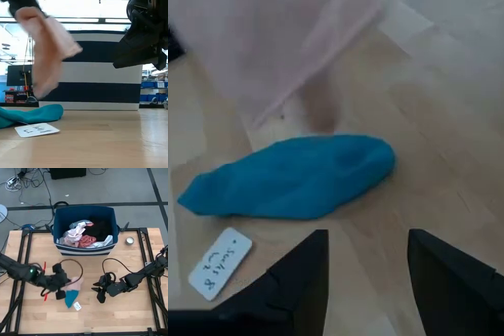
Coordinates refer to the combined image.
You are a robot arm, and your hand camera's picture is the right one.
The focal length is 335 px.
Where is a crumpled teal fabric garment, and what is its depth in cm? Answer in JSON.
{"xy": [288, 176], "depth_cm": 26.3}
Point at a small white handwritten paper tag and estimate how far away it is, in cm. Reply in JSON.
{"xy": [219, 262], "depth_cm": 26.0}
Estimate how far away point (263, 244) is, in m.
0.258
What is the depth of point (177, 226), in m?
0.298
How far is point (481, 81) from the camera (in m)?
0.278
